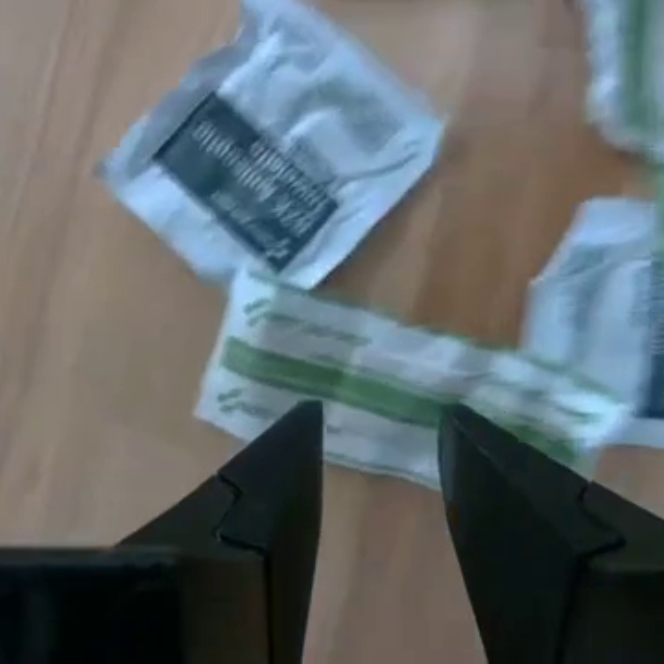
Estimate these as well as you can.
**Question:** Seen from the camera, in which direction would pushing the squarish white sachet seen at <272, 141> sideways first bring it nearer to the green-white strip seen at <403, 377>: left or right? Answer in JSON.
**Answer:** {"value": "right"}

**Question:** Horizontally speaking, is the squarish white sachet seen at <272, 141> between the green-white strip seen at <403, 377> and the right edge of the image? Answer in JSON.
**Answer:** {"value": "no"}

